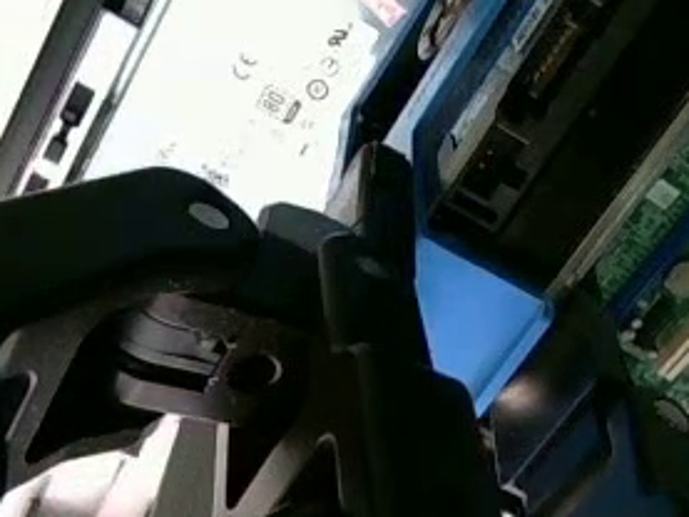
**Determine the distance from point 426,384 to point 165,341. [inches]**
about 1.2 in

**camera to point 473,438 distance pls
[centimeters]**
about 9.1 cm

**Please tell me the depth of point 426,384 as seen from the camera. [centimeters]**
about 9.5 cm

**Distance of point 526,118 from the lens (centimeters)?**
about 13.8 cm

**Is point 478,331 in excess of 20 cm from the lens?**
no

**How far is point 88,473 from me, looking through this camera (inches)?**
about 22.4 in

